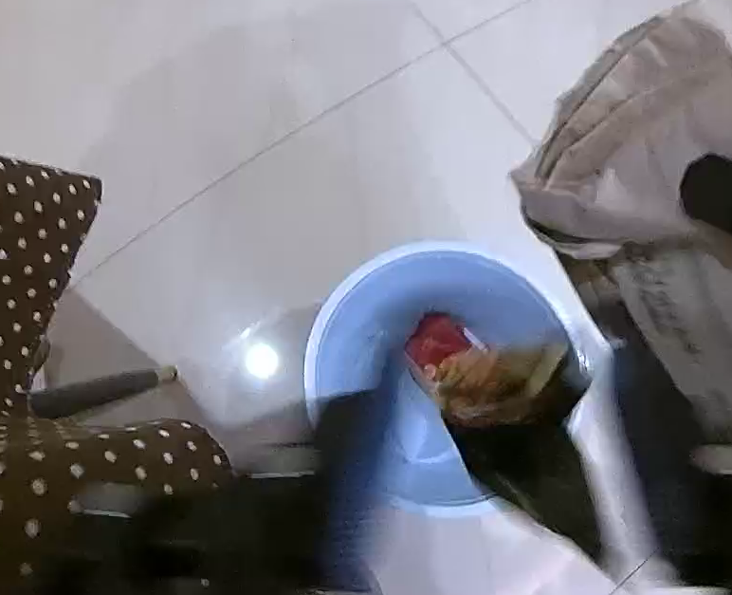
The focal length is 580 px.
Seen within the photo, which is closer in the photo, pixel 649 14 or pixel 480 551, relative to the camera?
pixel 480 551

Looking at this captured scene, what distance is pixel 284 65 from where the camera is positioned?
34.68 inches

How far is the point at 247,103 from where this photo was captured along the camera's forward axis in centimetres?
86.7

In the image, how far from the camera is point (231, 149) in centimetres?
85.2

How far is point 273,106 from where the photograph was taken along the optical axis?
0.87 metres

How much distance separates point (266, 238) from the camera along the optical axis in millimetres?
823

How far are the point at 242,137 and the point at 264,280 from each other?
0.22 meters

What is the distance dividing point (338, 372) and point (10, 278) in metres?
0.41

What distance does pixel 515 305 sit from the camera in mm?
580

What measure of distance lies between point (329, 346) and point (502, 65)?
589 millimetres

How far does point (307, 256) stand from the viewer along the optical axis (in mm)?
818

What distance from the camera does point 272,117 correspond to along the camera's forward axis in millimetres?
862

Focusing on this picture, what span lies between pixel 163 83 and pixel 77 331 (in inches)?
16.22

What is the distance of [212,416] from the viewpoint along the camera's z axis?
77.5cm

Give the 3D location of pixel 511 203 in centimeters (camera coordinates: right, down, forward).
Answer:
(21.2, -13.6, 83.0)

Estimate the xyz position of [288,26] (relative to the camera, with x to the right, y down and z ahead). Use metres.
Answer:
(-0.145, -0.438, 0.897)

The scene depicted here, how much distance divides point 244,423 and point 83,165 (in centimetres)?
47.0

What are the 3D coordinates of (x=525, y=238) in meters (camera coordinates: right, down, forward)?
(0.229, -0.083, 0.819)

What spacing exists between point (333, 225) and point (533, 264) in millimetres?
290
